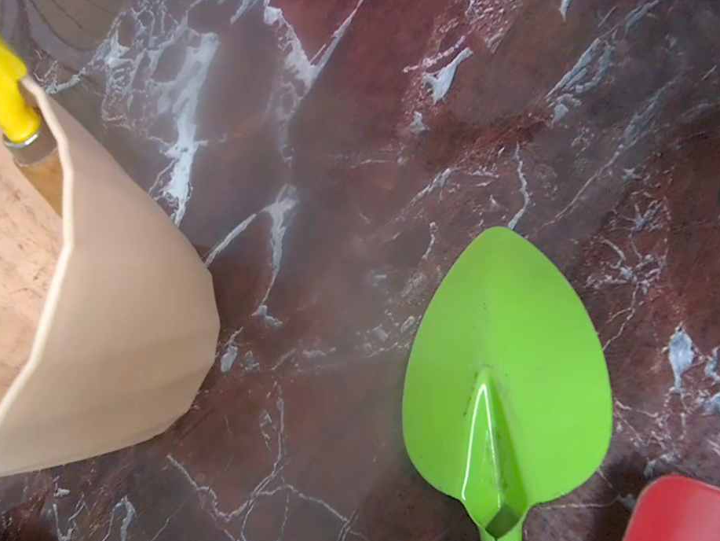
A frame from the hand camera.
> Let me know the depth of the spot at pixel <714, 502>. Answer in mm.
Close to 183 millimetres.
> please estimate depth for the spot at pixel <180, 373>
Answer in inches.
8.3 inches.
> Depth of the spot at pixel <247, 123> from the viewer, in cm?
About 28.3 centimetres from the camera.
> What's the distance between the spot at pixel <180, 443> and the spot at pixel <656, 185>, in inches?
About 8.8 inches.
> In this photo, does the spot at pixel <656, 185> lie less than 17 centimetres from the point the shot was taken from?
no
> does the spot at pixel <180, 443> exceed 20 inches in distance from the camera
no
